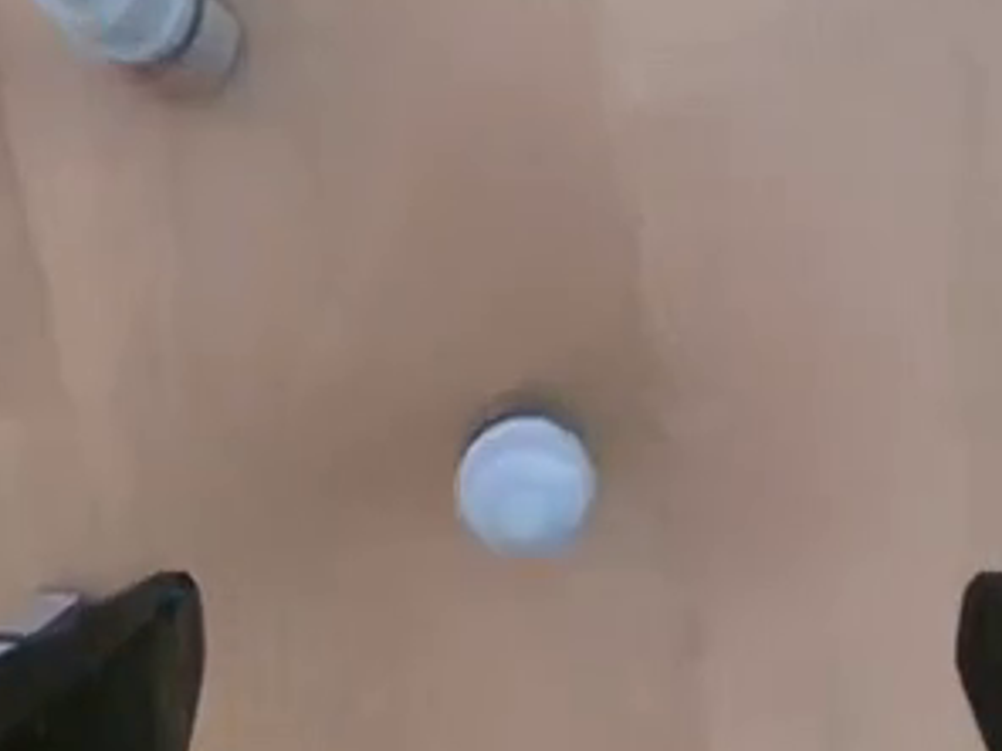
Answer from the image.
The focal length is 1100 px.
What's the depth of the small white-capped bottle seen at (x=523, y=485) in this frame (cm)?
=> 14.2 cm
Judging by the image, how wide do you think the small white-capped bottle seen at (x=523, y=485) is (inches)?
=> 0.7 in
